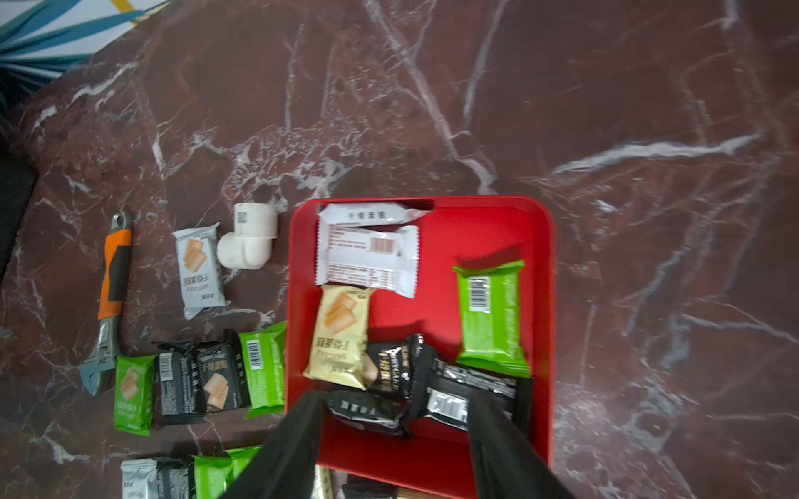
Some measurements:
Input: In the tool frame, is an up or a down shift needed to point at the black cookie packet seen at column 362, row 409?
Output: In the gripper's own frame, the vertical direction toward the black cookie packet seen at column 362, row 409 is down.
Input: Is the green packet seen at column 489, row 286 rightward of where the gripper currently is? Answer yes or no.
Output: Yes.
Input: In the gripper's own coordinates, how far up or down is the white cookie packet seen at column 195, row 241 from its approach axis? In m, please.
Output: In the gripper's own frame, the vertical correction needed to align with the white cookie packet seen at column 195, row 241 is 0.040 meters down.
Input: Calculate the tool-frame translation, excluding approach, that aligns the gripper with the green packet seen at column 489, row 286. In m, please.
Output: The alignment correction needed for the green packet seen at column 489, row 286 in the gripper frame is 0.074 meters right and 0.036 meters down.
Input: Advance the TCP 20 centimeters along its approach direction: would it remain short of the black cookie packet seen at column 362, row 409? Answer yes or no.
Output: No.
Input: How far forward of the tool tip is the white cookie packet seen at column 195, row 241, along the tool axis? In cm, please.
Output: Depth-wise, along the approach, the white cookie packet seen at column 195, row 241 lies in front of the fingers by 20.0 centimeters.
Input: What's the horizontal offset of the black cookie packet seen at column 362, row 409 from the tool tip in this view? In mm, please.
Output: Seen from the wrist camera, the black cookie packet seen at column 362, row 409 is offset from the fingertips by 25 millimeters left.
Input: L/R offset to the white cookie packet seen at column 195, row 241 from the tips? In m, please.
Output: For the fingers to line up with the white cookie packet seen at column 195, row 241, the hand should shift 0.208 meters left.
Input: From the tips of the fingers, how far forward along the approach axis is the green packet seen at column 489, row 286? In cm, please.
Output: Along the tool axis, the green packet seen at column 489, row 286 sits beyond the tool tip by 12.0 centimeters.
